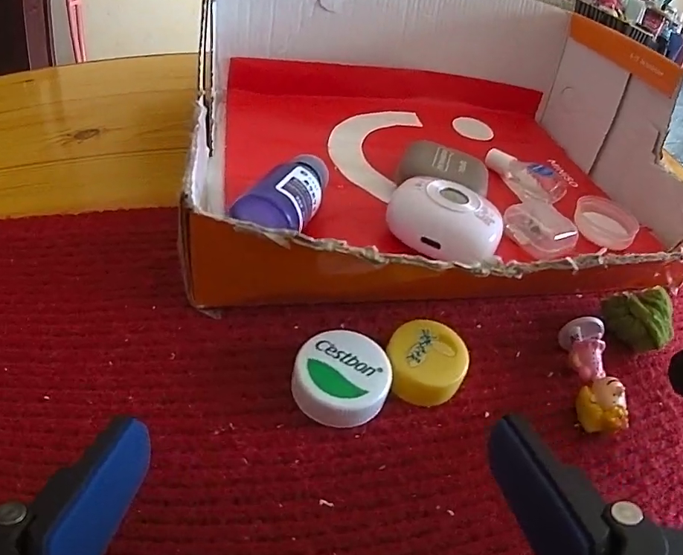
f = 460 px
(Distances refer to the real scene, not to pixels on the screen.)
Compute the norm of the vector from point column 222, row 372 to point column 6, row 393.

81 millimeters

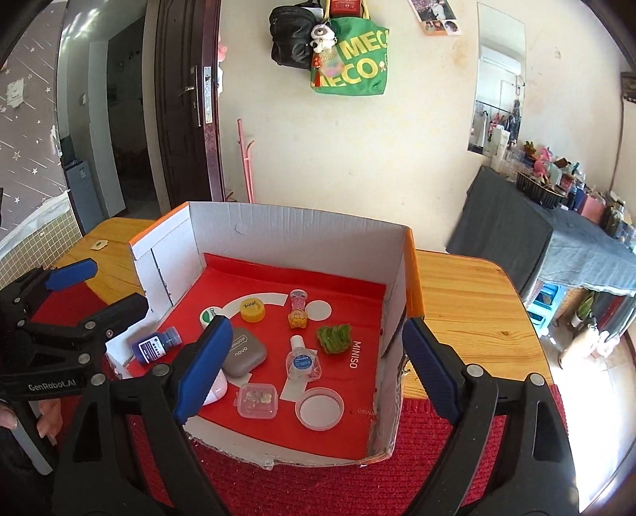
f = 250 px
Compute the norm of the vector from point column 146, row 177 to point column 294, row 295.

4059 millimeters

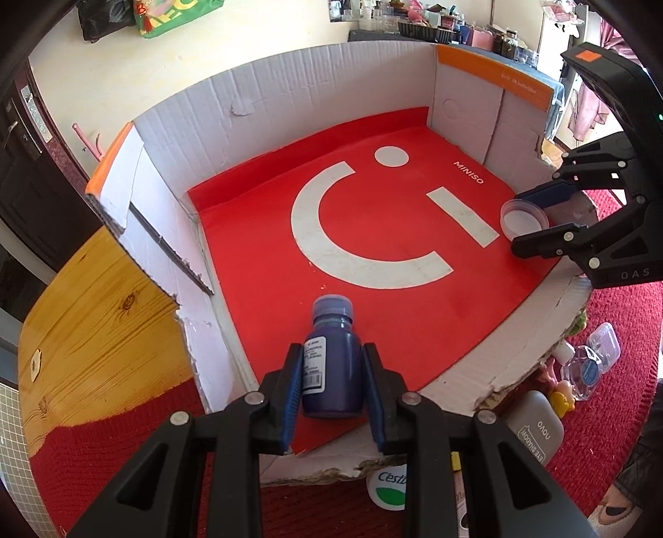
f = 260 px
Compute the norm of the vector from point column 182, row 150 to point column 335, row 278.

150 millimeters

